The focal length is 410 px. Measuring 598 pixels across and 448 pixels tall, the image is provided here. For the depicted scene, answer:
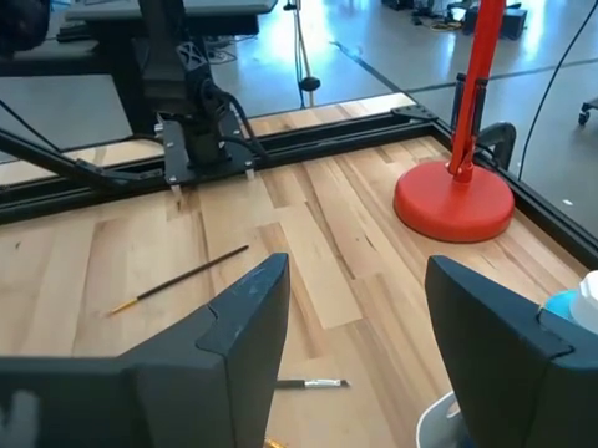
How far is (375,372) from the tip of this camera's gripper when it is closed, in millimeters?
266

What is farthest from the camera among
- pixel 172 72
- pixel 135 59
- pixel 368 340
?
pixel 135 59

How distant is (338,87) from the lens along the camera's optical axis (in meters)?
3.11

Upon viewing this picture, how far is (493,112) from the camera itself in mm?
2685

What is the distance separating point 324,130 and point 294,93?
2476mm

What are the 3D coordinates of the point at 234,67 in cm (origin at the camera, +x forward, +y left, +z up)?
(352.5, 54.7, 134.9)

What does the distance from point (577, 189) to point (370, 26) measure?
322.4 centimetres

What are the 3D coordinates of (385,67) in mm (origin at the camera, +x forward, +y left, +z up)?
(3381, -738, 1326)

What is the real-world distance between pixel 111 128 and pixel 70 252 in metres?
2.41

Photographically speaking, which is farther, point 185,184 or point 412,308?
point 185,184

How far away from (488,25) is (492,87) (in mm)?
3059

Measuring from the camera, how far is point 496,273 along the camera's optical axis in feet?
1.38

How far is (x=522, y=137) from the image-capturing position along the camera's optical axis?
238.0cm

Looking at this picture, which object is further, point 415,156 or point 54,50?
point 54,50

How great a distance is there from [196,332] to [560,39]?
4901mm

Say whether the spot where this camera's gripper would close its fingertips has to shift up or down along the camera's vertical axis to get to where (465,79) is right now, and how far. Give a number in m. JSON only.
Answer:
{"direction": "up", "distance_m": 0.170}

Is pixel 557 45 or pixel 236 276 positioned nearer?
pixel 236 276

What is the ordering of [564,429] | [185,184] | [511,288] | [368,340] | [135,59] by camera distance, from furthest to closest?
[135,59] → [185,184] → [511,288] → [368,340] → [564,429]

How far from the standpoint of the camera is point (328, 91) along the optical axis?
120.25 inches

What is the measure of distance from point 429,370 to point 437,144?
407 mm

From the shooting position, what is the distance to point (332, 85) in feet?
10.37

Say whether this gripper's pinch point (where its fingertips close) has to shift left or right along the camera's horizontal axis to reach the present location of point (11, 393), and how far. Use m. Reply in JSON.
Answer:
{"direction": "left", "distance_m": 0.043}

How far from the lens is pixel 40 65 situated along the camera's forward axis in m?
0.97

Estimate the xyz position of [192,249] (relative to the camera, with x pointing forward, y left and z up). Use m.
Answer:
(0.489, 0.126, -0.030)

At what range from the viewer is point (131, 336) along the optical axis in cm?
39.8

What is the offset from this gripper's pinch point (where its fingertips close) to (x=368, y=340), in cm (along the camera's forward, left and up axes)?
(26.3, -4.7, -8.9)

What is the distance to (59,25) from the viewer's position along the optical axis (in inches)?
41.79
